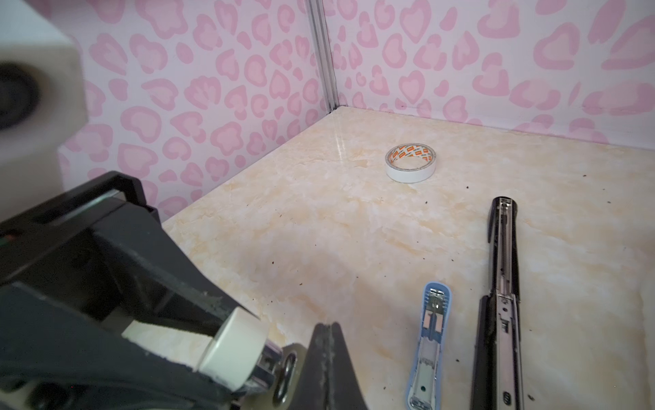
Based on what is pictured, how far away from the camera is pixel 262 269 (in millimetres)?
354

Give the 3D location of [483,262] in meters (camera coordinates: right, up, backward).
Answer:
(0.196, -0.066, -0.284)

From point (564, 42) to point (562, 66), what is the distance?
0.112 ft

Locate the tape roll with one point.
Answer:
(410, 163)

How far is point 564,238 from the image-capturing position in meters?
0.281

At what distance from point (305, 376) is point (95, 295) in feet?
0.359

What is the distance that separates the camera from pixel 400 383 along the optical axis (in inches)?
8.68

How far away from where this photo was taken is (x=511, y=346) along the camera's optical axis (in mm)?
198

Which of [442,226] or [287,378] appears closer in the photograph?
[287,378]

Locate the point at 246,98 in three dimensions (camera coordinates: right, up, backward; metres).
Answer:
(-0.217, 0.274, -0.631)

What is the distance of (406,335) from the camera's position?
0.813 feet

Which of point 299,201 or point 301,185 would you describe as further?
point 301,185

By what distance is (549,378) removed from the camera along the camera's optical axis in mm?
199

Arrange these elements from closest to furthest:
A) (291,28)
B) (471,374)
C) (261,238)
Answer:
(471,374), (261,238), (291,28)

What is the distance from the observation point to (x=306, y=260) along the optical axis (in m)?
0.348

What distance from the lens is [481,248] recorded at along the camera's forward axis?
29.7 cm

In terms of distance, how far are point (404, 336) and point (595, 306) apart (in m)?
0.187

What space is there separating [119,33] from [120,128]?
0.544ft
